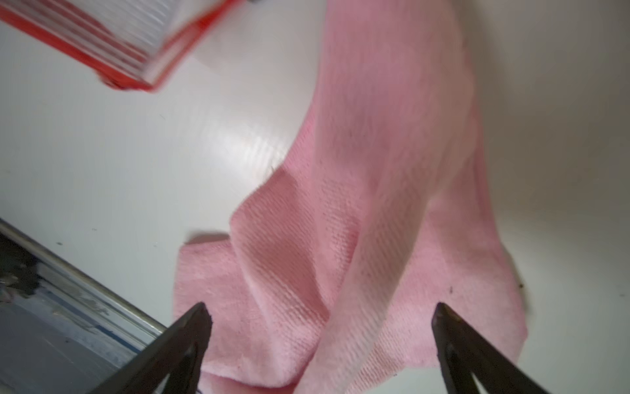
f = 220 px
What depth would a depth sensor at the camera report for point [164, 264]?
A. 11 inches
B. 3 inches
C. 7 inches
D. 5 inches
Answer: C.
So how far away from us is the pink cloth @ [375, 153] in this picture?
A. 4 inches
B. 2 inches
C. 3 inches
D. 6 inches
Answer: A.
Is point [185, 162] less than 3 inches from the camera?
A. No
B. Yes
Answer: A.
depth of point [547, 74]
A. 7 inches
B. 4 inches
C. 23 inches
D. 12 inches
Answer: B.
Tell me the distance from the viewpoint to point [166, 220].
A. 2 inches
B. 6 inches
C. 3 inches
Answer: B.
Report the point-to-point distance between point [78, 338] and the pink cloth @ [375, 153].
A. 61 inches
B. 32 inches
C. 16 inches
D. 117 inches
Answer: C.
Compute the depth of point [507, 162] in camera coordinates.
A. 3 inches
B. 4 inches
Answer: B.
